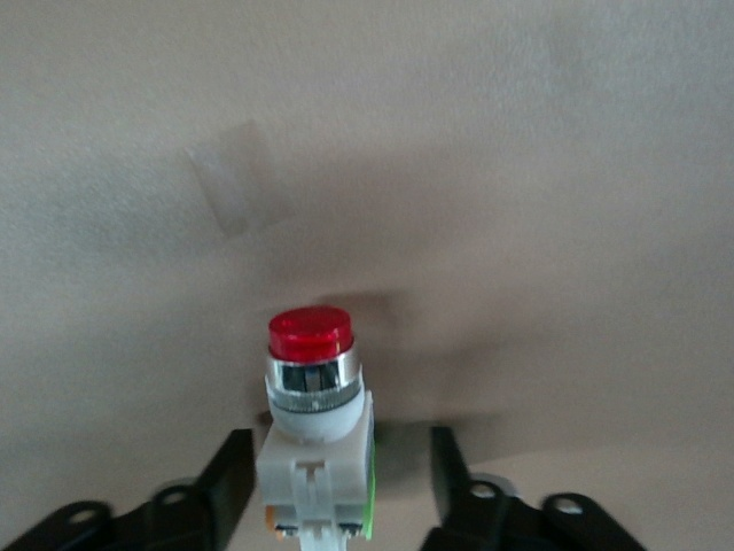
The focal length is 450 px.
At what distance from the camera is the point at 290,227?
0.133 m

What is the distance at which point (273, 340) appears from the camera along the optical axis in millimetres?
121

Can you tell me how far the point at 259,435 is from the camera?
15.6cm

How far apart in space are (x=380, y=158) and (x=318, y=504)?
0.098 metres

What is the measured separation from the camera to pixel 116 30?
11.8cm

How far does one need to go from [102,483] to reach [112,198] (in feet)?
0.356

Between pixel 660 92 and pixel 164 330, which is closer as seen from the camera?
pixel 660 92

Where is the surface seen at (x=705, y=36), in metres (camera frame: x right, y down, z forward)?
(0.086, -0.063, 0.113)

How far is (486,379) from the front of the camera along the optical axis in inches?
5.72

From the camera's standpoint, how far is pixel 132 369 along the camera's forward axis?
0.149 m

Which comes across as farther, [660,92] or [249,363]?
[249,363]

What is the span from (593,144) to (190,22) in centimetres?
11.4

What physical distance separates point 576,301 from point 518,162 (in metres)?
0.046

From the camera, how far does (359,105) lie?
0.122 meters

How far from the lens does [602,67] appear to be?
11.6cm

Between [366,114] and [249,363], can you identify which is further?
[249,363]

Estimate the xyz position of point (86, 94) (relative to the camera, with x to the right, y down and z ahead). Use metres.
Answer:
(-0.080, -0.052, 0.124)

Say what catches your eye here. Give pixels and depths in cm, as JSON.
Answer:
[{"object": "red button", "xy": [312, 392], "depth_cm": 11.9}]
